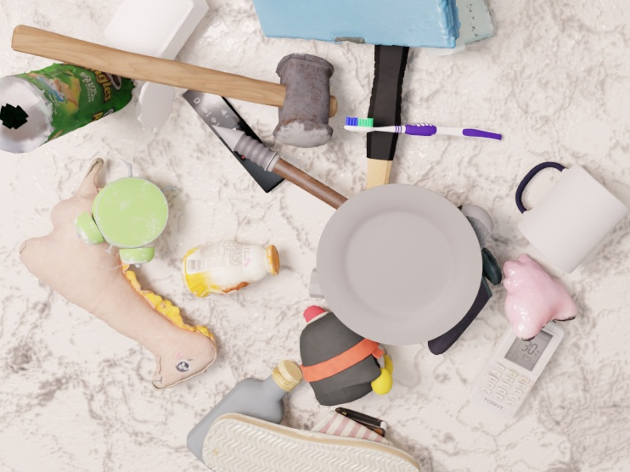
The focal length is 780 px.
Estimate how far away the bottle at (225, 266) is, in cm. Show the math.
Endpoints: (182, 273), (279, 256)
True span ≈ 11.4 cm
Apparent span = √((279 − 182)² + (273 − 256)²) = 98 px
Distance = focal length × true span / apparent span = 780 × 11.4 / 98 = 90.7 cm
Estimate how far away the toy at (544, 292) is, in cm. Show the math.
Endpoints: (506, 261), (539, 331)
True span ≈ 8.9 cm
Apparent span = √((539 − 506)² + (331 − 261)²) = 77 px
Distance = focal length × true span / apparent span = 780 × 8.9 / 77 = 90.2 cm
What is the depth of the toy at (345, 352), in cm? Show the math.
Endpoints: (322, 307), (322, 405)
True span ≈ 11.3 cm
Apparent span = 405 − 307 = 98 px
Distance = focal length × true span / apparent span = 780 × 11.3 / 98 = 89.9 cm
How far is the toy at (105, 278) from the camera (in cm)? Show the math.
Endpoints: (58, 203), (169, 387)
True span ≈ 25.4 cm
Apparent span = √((169 − 58)² + (387 − 203)²) = 215 px
Distance = focal length × true span / apparent span = 780 × 25.4 / 215 = 92.1 cm
